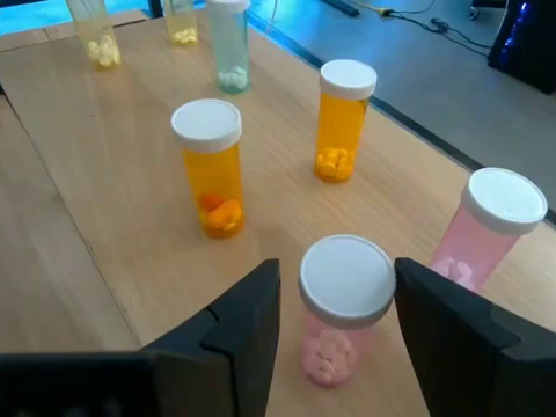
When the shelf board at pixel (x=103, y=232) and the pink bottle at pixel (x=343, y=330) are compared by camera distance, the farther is the shelf board.
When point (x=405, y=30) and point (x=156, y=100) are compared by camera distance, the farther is point (x=405, y=30).
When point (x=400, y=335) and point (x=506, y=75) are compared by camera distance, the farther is point (x=506, y=75).
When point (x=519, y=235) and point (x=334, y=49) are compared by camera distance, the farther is point (x=334, y=49).
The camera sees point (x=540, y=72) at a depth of 2144 mm.
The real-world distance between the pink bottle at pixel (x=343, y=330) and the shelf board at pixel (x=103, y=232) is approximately 137 mm.
